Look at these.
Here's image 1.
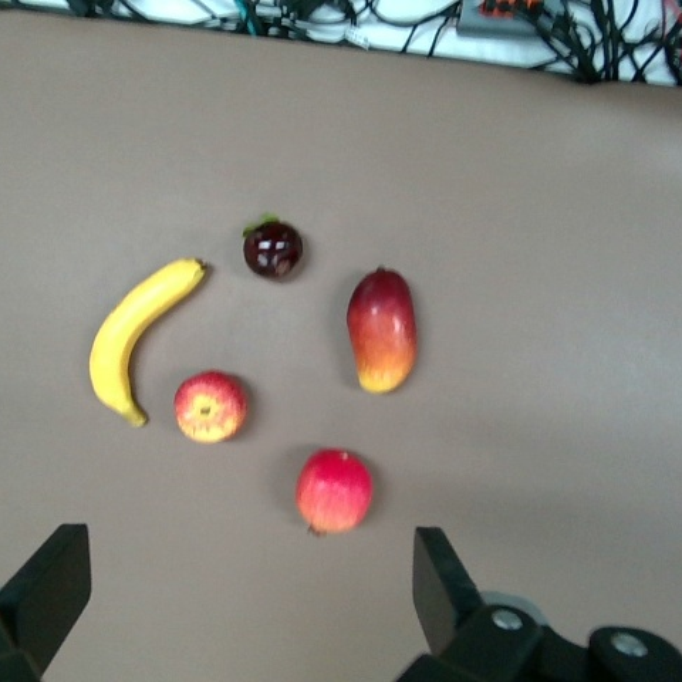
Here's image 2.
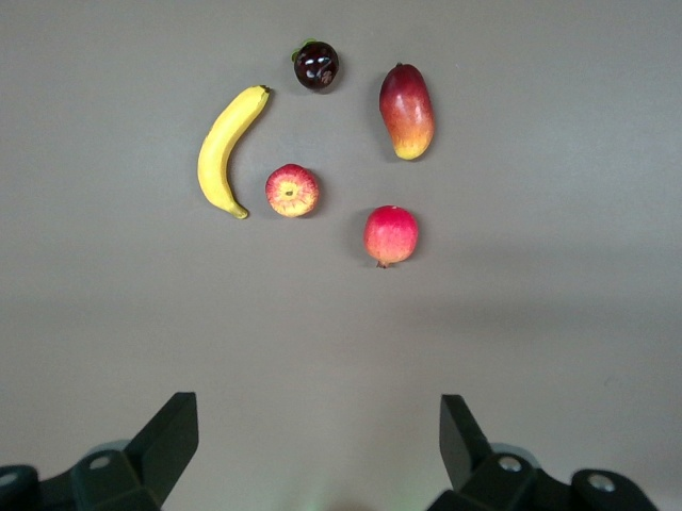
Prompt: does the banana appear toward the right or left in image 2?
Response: Left.

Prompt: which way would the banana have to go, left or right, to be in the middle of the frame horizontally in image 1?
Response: Right.

